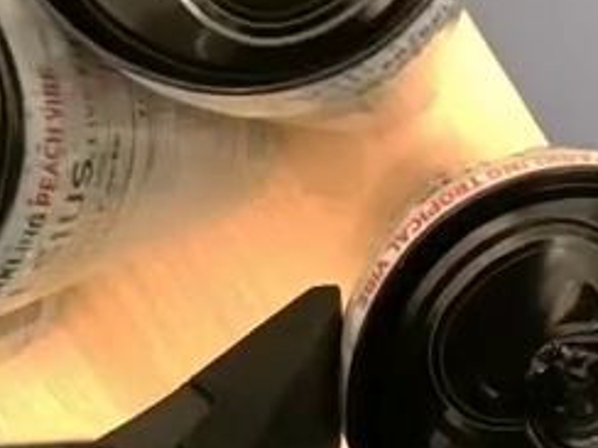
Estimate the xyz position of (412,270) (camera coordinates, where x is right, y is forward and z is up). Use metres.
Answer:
(0.014, 0.094, -0.005)

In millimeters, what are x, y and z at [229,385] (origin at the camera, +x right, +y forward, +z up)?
(-6, 79, -15)

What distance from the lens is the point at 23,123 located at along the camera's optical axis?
0.099 m

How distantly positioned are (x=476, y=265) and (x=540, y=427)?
0.069 ft

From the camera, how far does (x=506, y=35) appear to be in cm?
29.8

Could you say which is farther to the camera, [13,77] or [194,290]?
[194,290]

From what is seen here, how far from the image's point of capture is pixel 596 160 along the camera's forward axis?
95mm

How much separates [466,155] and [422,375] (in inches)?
6.24

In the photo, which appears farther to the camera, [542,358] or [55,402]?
[55,402]

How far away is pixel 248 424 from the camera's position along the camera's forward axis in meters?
0.072

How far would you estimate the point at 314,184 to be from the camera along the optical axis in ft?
0.832

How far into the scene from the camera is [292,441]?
0.266 feet

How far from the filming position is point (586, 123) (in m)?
0.290

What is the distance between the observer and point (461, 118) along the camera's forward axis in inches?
9.60

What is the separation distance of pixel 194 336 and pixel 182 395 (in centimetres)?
18.8

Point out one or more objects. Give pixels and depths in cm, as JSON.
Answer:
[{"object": "dark lid", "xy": [572, 370], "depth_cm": 9.2}]

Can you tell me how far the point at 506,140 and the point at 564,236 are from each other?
0.156 metres
